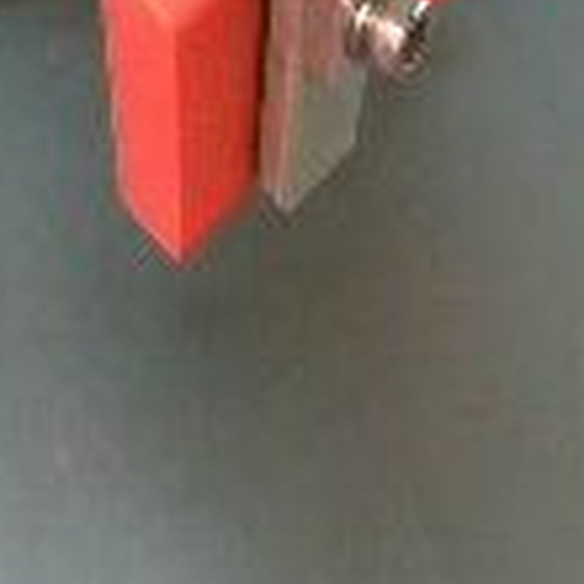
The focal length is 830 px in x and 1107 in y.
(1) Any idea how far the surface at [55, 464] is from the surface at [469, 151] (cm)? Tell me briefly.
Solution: My estimate is 10.6 cm.
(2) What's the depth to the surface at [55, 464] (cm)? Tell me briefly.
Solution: 15.3 cm from the camera.
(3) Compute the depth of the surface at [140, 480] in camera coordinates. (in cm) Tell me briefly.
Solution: Somewhere near 15.3 cm.
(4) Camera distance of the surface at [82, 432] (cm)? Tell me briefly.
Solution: Estimated at 15.7 cm.
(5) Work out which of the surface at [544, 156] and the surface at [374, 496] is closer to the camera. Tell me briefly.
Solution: It's the surface at [374, 496].
